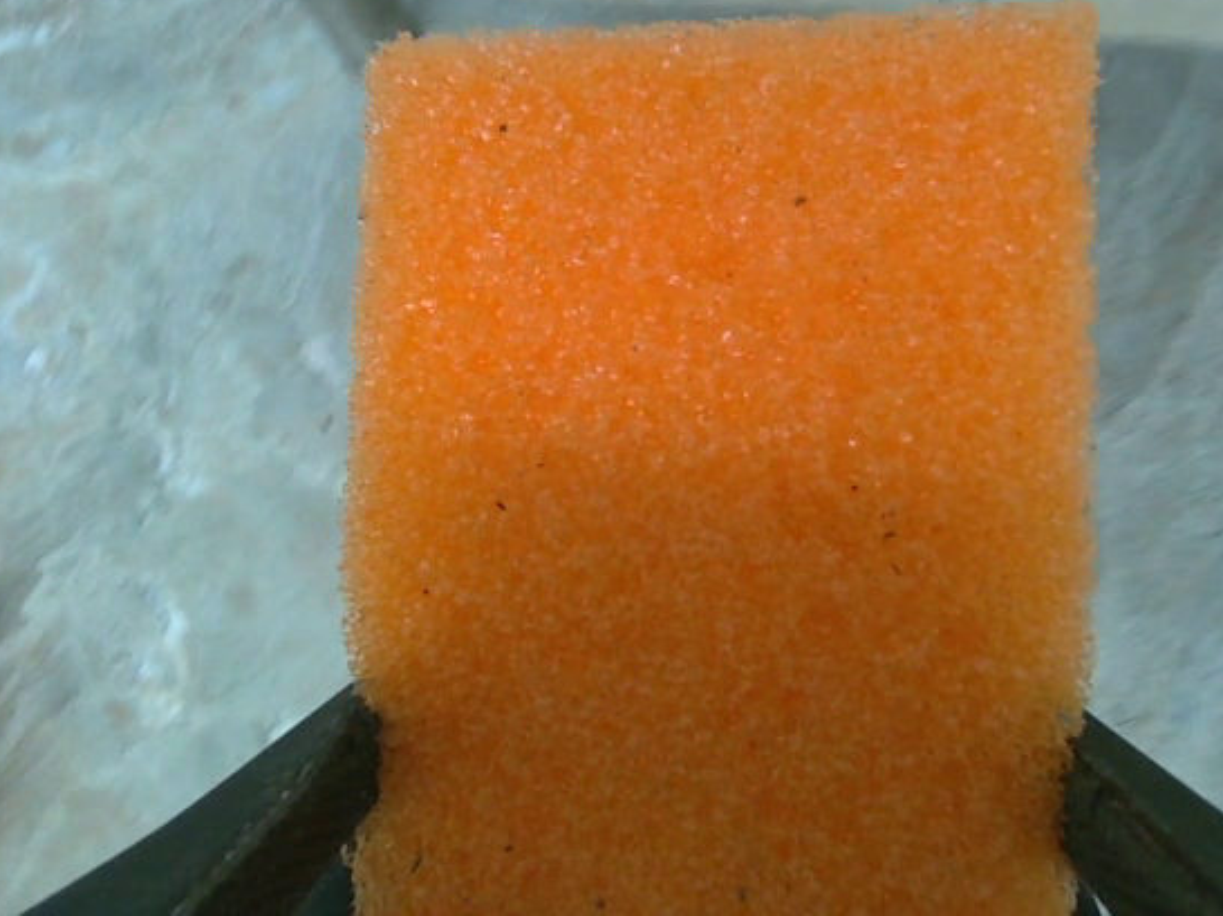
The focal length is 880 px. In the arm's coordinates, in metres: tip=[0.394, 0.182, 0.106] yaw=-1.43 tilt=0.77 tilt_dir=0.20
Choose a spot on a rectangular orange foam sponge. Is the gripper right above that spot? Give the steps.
Rectangular orange foam sponge: at (722, 540)
Where the gripper would land: (697, 700)
Offset right in the image: about 0.003 m
Offset up in the image: about 0.014 m
Image right, in the arm's axes = (cos(yaw), sin(yaw)) = (cos(-1.43), sin(-1.43)) = (0.140, -0.990)
Image up, in the arm's axes = (-sin(yaw), cos(yaw)) = (0.990, 0.140)
Move = offset right * image right + offset up * image up = 0.003 * (0.140, -0.990) + 0.014 * (0.990, 0.140) = (0.014, -0.001) m
Goal = tip + move = (0.394, 0.182) + (0.014, -0.001) = (0.408, 0.181) m
Distance to move = sqrt(0.014^2 + (-0.001)^2) = 0.014 m
Lined up (within 0.02 m)? 0.014 < 0.02, so yes
